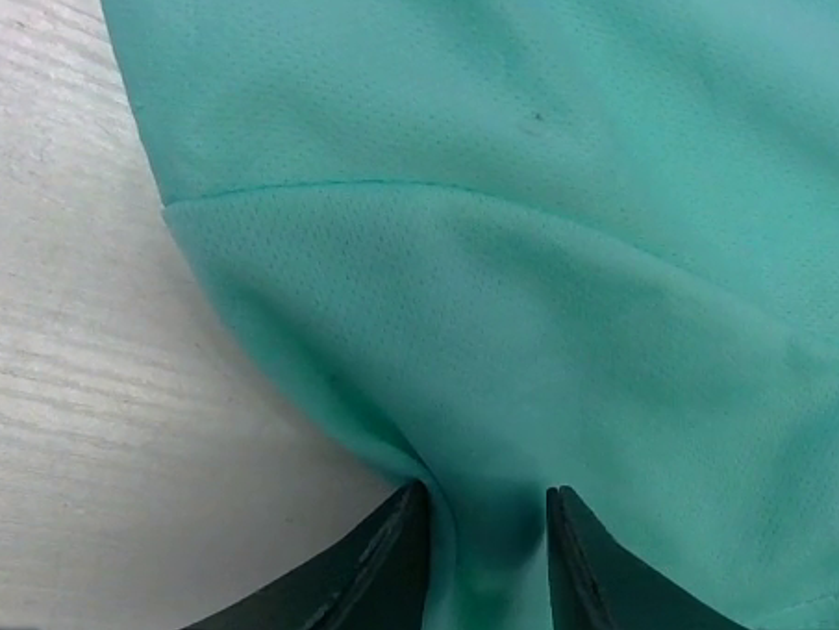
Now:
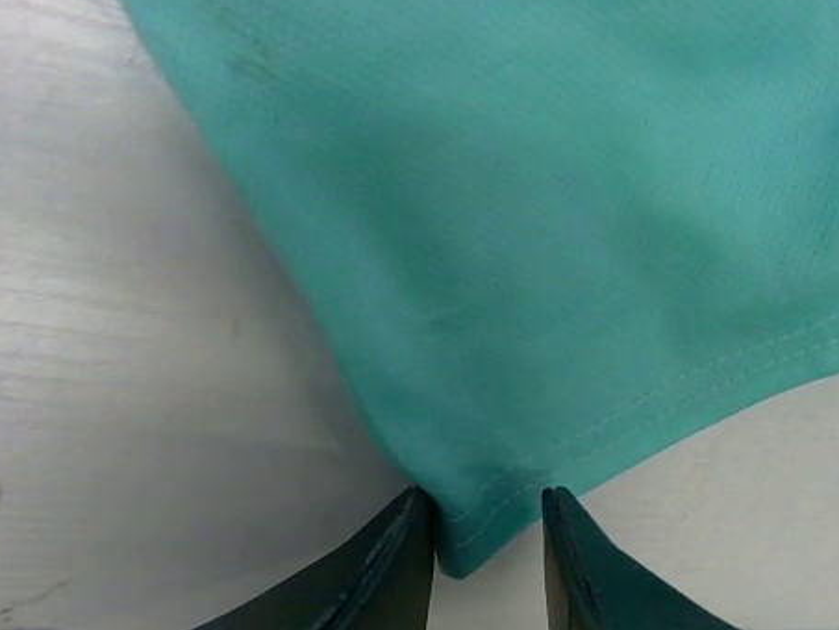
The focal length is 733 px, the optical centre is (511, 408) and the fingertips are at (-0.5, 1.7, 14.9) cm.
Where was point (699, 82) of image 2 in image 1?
[667, 412]
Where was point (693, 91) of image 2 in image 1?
[662, 418]
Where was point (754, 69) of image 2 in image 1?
[714, 406]
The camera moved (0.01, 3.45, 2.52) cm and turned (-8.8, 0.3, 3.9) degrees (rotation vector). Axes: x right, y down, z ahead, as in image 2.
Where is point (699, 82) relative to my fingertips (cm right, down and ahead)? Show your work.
Match in image 1: (667, 412)
Lens distortion: small
Corrected for the turn = (667, 412) rotated by (8.8, -0.3, -3.9) degrees = (661, 288)
Disparity in y = 288 − 82 = 206 px
Pixels from centre = 288 − 408 = -120 px
Depth = (focal length × move down − pixels from centre × move ahead) / disparity = (733 × 3.45 − (-120) × 2.52) / 206 = (2528.85 − (-302.4)) / 206 = 2831.25 / 206 = 13.7 cm
Right of the camera = (x − centre x) × depth / focal length = (699 − 511) × 13.7 / 733 = 3.5 cm
Down from the camera = (y − centre y) × depth / focal length = (82 − 408) × 13.7 / 733 = -6.1 cm
Offset = (right, down, depth) − fingertips = (3.5, -6.1, 13.7) − (-0.5, 1.7, 14.9) = (4.0, -7.8, -1.2) cm
If I closed now, would that point be between the fingertips? no
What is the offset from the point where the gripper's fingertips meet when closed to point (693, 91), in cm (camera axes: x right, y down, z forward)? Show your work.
Match in image 1: (662, 418)
Lens distortion: small
Corrected for the turn = (662, 418) rotated by (8.8, -0.3, -3.9) degrees = (656, 295)
Disparity in y = 295 − 91 = 204 px
Pixels from centre = 295 − 408 = -113 px
Depth = (focal length × move down − pixels from centre × move ahead) / disparity = (733 × 3.45 − (-113) × 2.52) / 204 = (2528.85 − (-284.76)) / 204 = 2813.61 / 204 = 13.8 cm
Right of the camera = (x − centre x) × depth / focal length = (693 − 511) × 13.8 / 733 = 3.4 cm
Down from the camera = (y − centre y) × depth / focal length = (91 − 408) × 13.8 / 733 = -6.0 cm
Offset = (right, down, depth) − fingertips = (3.4, -6.0, 13.8) − (-0.5, 1.7, 14.9) = (3.9, -7.7, -1.1) cm
If I closed now, would that point be between the fingertips? no
